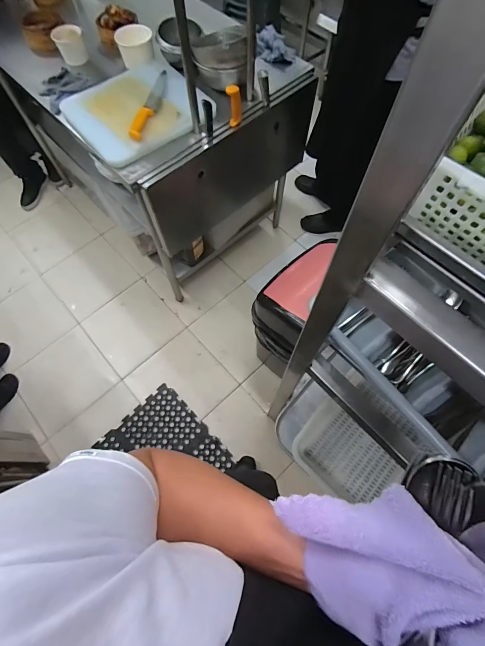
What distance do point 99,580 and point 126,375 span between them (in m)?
1.521

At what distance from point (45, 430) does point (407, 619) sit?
167.0 centimetres

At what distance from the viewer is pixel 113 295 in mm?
1725

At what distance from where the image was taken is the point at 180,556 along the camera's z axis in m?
0.231

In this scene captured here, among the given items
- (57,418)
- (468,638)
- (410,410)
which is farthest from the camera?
(57,418)

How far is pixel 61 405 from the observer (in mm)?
1556

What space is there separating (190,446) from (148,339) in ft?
1.906

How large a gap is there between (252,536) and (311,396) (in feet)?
2.143

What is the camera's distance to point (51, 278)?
5.905 feet

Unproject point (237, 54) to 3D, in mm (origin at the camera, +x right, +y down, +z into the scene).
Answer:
(-15, -836, 1002)

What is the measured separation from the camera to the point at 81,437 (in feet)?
4.668

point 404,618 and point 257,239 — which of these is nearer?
point 404,618

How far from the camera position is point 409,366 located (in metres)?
0.594

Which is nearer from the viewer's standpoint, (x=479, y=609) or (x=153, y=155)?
(x=479, y=609)

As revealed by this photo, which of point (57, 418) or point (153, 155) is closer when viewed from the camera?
point (153, 155)

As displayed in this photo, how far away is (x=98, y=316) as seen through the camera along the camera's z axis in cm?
170.4

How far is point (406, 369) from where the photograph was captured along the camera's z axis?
0.593 m

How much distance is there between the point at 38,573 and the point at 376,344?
0.563 m

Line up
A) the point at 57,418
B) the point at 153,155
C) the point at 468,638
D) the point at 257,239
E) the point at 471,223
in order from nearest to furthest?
the point at 468,638 → the point at 471,223 → the point at 153,155 → the point at 57,418 → the point at 257,239

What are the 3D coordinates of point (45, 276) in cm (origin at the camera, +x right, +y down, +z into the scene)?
(-111.2, -26.1, 181.4)

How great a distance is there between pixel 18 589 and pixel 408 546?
0.239 meters

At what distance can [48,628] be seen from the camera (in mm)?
139

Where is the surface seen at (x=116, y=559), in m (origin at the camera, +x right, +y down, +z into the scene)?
(-0.074, 0.138, 0.188)
